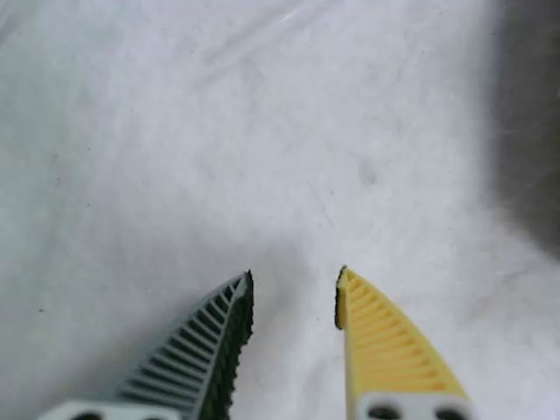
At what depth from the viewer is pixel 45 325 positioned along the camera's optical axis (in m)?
0.15

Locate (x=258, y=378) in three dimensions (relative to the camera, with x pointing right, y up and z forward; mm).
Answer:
(-8, -61, 146)

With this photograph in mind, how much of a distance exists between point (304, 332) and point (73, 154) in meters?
0.11

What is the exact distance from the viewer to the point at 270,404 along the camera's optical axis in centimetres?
14.5

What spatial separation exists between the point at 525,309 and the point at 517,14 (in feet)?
0.40

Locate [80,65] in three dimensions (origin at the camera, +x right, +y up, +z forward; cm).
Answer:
(-8.1, 5.9, 16.0)

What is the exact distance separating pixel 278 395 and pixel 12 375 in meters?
0.10

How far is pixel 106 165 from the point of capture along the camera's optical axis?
0.15 m

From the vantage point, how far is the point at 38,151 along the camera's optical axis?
0.507ft

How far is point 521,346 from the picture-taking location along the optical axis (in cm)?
14.8

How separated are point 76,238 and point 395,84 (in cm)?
14.0

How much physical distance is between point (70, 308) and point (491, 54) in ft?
0.64

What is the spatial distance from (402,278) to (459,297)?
22mm

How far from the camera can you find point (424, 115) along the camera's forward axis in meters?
0.16

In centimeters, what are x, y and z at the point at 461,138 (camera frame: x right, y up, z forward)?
(7.2, 2.9, 15.9)

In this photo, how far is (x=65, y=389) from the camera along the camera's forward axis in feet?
0.47

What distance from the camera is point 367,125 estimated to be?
16.0cm

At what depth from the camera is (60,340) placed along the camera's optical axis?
0.475 ft
